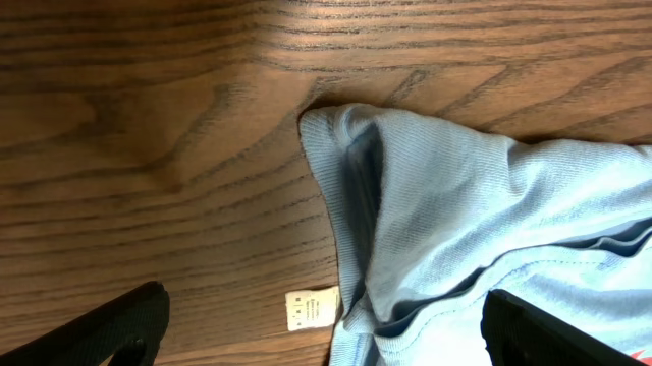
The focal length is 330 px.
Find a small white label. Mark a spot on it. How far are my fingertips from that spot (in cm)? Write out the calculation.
Where the fingertips would meet: pixel (324, 300), depth ~ 9.5 cm
Small white label: pixel (311, 305), depth ~ 15.5 cm
Ahead = object depth - fingertip depth = 15.5 - 9.5 = 6.0 cm
Right of the fingertips ~ -0.7 cm
Down from the fingertips ~ 2.3 cm
Total distance = sqrt(ahead**2 + right**2 + down**2) = sqrt(6.0**2 + (-0.7)**2 + 2.3**2) = 6.5 cm
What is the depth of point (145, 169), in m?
0.11
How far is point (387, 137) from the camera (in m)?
0.11
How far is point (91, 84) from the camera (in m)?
0.09
